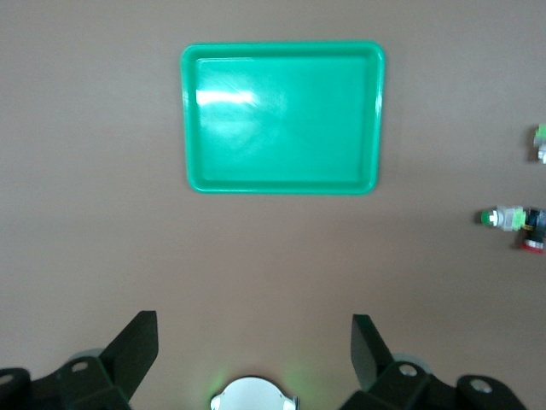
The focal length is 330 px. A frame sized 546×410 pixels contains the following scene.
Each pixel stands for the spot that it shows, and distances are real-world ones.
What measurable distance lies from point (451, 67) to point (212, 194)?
472 mm

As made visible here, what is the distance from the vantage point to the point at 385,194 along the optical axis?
611mm

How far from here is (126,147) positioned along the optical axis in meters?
0.612

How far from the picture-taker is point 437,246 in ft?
2.067

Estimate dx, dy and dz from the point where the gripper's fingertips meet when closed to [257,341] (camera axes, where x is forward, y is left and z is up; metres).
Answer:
(0.533, 0.029, -0.218)

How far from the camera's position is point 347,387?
0.715m

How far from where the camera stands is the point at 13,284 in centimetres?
69.2

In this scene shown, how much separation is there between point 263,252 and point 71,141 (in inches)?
16.45

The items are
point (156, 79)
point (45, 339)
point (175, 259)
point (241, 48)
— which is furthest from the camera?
point (45, 339)

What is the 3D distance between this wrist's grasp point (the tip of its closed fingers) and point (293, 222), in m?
0.471

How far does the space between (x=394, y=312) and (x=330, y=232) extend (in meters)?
0.215

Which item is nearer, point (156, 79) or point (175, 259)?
point (156, 79)

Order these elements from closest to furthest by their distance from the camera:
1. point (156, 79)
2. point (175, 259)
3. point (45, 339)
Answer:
point (156, 79), point (175, 259), point (45, 339)

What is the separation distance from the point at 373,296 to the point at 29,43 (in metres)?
0.787

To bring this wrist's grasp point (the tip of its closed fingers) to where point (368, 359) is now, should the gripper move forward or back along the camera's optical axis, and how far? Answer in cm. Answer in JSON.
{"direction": "back", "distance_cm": 4.1}

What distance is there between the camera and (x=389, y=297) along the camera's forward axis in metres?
0.659

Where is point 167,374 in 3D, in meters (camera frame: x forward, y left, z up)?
(0.729, 0.240, -0.368)

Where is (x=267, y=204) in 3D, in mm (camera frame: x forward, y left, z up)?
(626, 16, 8)

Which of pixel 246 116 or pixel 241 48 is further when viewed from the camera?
pixel 246 116

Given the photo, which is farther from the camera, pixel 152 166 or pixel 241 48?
pixel 152 166

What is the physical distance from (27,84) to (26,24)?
3.91 inches

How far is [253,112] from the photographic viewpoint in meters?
0.586

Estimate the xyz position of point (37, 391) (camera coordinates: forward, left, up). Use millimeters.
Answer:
(100, 72, -55)

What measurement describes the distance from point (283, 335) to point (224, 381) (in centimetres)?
17.7

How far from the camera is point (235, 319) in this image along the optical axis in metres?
0.688

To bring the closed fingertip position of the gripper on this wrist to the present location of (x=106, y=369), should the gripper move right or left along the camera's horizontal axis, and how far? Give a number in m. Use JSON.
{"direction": "left", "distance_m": 0.047}

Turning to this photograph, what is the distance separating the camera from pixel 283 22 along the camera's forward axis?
1.803 ft
